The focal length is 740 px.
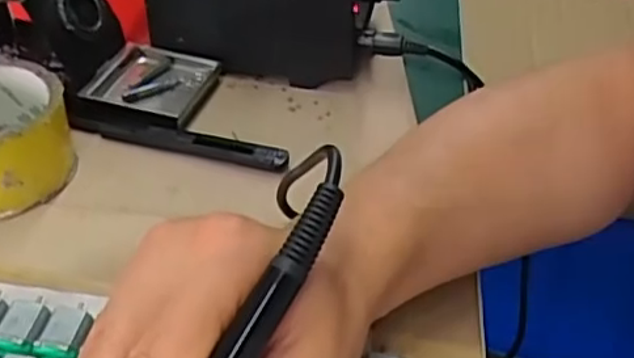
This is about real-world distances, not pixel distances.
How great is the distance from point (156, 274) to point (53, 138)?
0.177 meters

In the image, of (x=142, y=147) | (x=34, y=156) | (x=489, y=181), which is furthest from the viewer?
(x=142, y=147)

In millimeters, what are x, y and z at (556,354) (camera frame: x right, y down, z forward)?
(399, 293, 1249)

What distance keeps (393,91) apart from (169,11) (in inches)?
6.10

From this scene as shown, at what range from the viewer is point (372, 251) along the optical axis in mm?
290

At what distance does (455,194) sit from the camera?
322mm

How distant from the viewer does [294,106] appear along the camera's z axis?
0.474 m

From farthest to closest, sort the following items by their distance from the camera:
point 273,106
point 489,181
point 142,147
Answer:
point 273,106, point 142,147, point 489,181

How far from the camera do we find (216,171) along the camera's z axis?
0.422 m

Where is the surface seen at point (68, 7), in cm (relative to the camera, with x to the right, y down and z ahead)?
(-14.8, -10.2, 43.3)

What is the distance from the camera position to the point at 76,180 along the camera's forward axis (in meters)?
0.404

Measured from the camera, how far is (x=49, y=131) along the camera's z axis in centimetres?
37.5

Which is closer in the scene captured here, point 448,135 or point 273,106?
point 448,135

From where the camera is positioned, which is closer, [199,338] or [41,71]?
[199,338]

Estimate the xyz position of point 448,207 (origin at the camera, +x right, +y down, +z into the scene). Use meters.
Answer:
(0.057, 0.012, 0.320)

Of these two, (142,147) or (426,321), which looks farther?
(142,147)

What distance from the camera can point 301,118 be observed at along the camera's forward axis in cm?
46.7

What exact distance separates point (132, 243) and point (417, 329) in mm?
149

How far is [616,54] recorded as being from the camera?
0.418m

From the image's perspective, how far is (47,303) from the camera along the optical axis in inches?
12.98

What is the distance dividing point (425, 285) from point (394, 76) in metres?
0.198

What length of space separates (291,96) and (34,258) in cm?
19.6

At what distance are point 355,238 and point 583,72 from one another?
18.5cm
